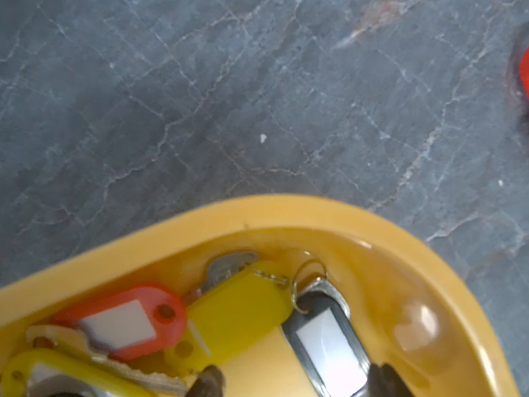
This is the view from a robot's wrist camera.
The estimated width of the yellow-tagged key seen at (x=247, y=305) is 0.02 m.
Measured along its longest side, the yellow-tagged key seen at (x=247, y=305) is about 0.05 m.
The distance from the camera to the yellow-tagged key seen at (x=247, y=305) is 0.13 m.
